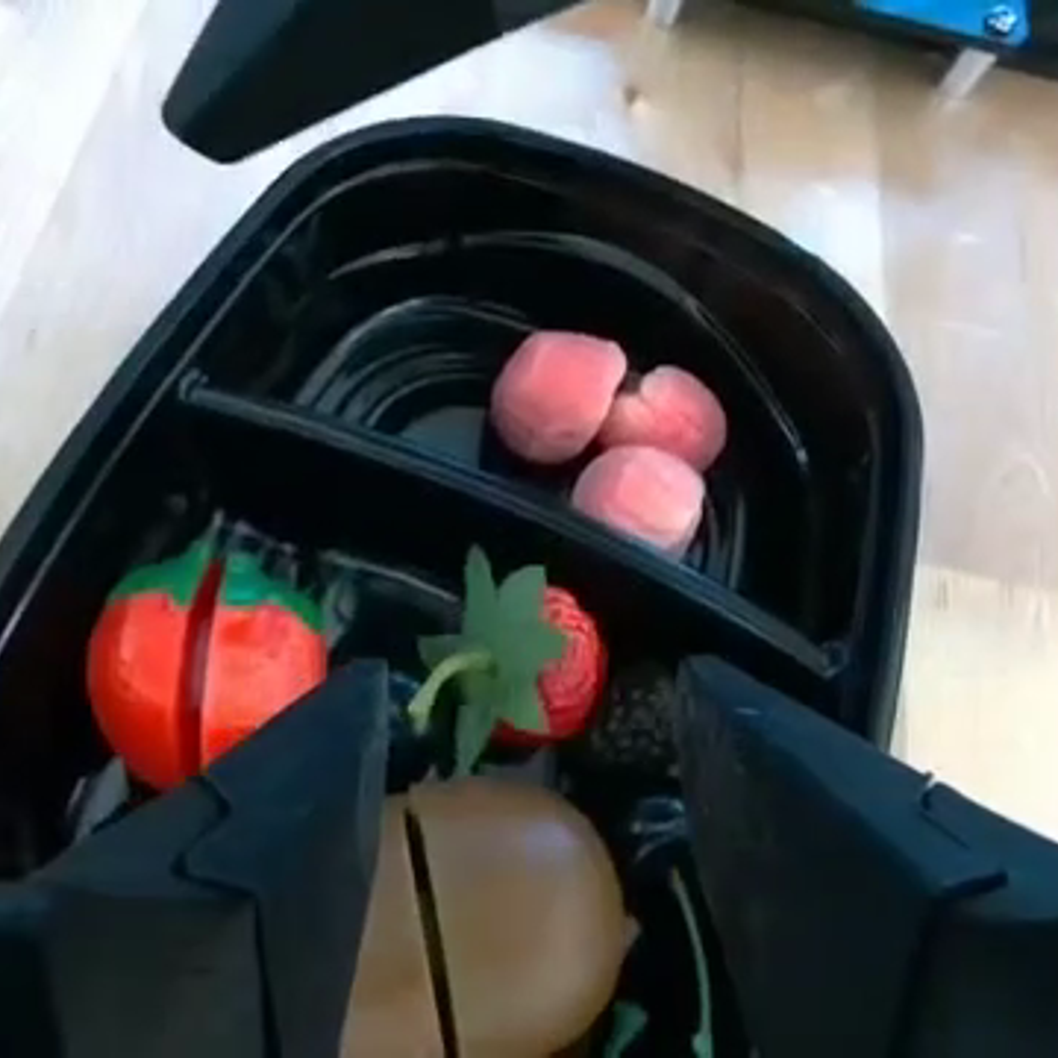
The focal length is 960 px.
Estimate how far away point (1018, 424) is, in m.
0.264
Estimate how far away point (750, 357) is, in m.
0.223
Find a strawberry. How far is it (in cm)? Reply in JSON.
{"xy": [533, 662], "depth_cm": 18.2}
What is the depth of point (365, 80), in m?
0.106
